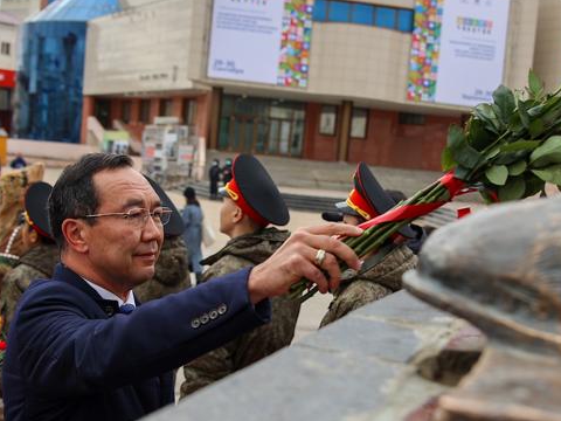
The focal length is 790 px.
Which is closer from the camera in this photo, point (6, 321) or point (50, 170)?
point (6, 321)

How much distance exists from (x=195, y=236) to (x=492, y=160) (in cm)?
823

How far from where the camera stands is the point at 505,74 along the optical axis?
1172 inches

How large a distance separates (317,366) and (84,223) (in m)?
0.97

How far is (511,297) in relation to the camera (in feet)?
4.06

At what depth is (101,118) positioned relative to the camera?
43.0 m

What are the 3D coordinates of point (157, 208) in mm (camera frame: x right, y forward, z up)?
(-360, 2327, 3)

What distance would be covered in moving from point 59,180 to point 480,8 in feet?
95.0

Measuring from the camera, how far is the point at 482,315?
4.08 feet

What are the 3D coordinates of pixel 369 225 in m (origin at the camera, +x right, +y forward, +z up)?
(0.24, 2.09, -0.04)

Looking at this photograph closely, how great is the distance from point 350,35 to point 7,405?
28264mm

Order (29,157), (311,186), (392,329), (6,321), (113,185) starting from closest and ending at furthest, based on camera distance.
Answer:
(392,329) → (113,185) → (6,321) → (311,186) → (29,157)

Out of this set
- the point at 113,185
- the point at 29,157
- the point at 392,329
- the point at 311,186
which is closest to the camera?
the point at 392,329

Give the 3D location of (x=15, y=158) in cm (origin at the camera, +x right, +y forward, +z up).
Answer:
(-585, 1777, 113)

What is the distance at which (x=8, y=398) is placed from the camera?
210 centimetres

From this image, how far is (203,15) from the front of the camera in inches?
1127

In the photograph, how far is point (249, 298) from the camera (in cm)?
184

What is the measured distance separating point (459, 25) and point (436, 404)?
1174 inches

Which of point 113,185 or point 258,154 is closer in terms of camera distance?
point 113,185

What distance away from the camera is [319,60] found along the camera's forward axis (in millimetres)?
29355

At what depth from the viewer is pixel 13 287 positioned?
4.29 m

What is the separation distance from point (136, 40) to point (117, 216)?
36.1 meters

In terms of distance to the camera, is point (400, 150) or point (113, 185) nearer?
point (113, 185)
